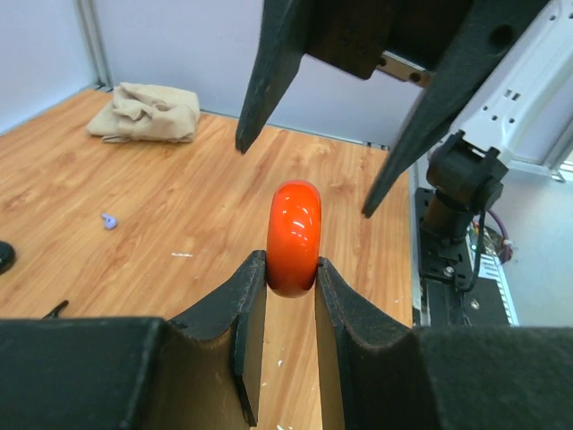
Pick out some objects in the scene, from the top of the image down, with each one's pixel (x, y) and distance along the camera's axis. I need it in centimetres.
beige folded cloth: [135, 112]; 59.3 cm
small lavender object: [109, 221]; 46.6 cm
black round object: [7, 253]; 40.0 cm

